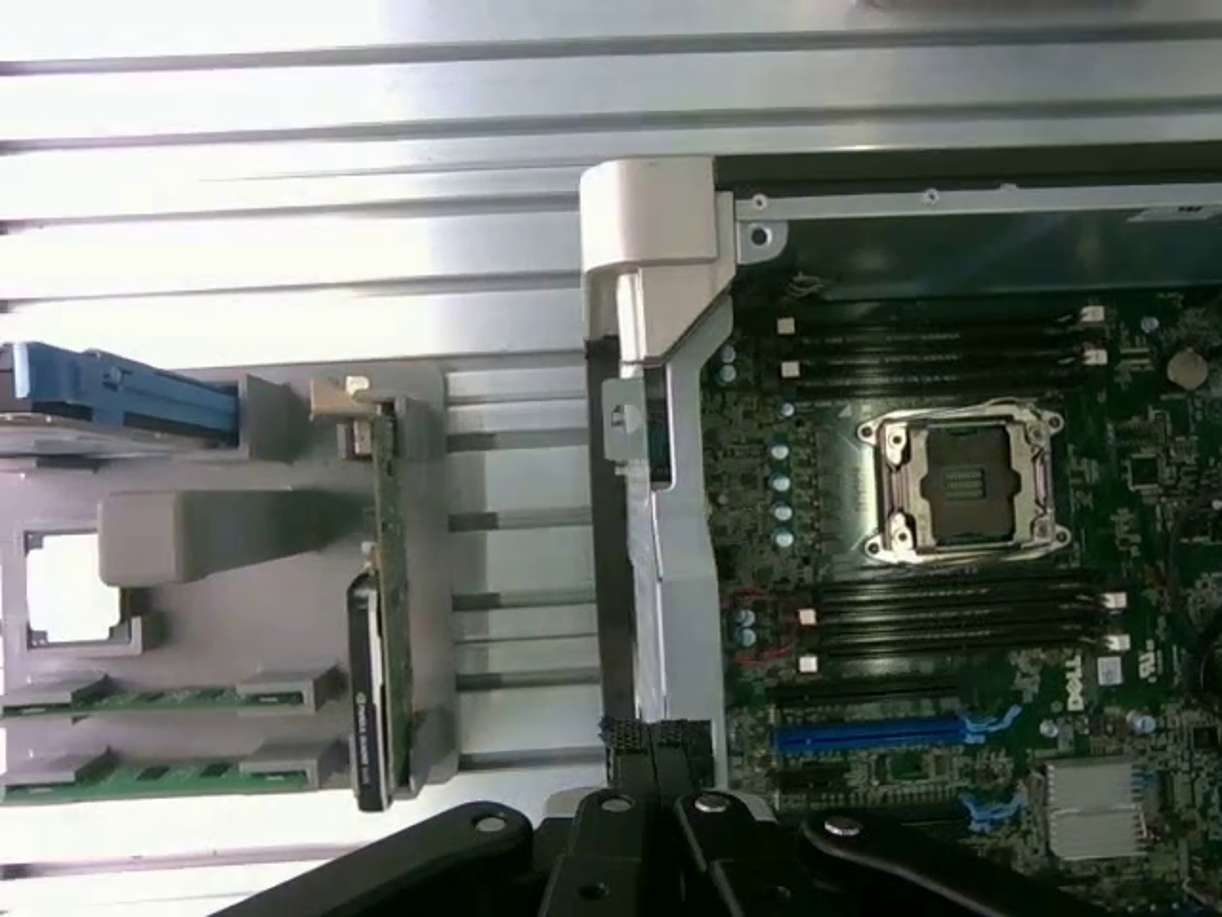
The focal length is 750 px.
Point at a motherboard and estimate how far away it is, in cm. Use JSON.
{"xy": [955, 574], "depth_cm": 36.2}
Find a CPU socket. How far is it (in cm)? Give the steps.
Location: (961, 484)
Edge pixels: (877, 489), (1050, 477)
Apparent size = sqrt((1050 - 877)^2 + (489 - 477)^2) = 173 px
True size: about 8.5 cm
Distance from the camera = focal length * true size / apparent size = 750 * 8.5 / 173 = 36.8 cm
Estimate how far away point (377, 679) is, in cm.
29.4
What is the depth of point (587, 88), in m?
0.382
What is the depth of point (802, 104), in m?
0.383
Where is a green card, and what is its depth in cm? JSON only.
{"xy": [382, 516], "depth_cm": 29.5}
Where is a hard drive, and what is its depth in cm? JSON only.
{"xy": [115, 392], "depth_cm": 24.6}
